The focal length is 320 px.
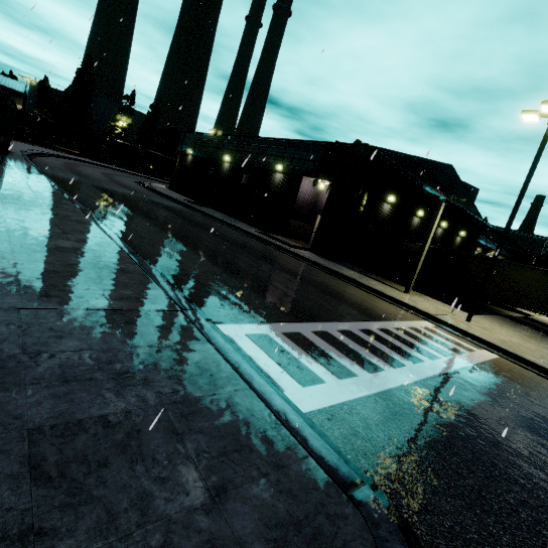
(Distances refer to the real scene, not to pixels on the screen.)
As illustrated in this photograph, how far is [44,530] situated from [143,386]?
1731 millimetres

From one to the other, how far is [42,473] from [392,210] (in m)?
25.5

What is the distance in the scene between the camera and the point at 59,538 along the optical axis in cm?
230

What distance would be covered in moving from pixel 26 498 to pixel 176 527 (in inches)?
43.5

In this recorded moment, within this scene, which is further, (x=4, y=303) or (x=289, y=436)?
(x=4, y=303)

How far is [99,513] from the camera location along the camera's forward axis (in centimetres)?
252

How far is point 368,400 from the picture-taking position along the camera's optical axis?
5.89m

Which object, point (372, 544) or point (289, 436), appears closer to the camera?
point (372, 544)

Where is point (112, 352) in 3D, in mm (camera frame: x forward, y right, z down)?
(4465, -2186, 1044)

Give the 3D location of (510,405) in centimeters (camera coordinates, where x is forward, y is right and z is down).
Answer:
(771, 557, 307)

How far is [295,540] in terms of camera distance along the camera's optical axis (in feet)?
9.12

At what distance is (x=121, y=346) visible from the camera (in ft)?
15.3

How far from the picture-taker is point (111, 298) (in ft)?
19.7

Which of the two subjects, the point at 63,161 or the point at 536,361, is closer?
the point at 536,361

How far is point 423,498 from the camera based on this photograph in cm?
405

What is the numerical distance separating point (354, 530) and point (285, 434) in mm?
1162

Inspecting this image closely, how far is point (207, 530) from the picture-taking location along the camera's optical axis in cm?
264

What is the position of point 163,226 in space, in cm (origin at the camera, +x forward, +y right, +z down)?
(1651, -565, -249)

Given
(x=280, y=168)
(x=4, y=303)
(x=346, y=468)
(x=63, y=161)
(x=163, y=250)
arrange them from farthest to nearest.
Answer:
(x=63, y=161)
(x=280, y=168)
(x=163, y=250)
(x=4, y=303)
(x=346, y=468)

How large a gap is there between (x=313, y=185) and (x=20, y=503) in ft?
76.0

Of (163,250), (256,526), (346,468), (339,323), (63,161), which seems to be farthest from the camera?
(63,161)

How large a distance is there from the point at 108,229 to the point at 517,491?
12.0 metres

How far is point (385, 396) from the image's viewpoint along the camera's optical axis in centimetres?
624
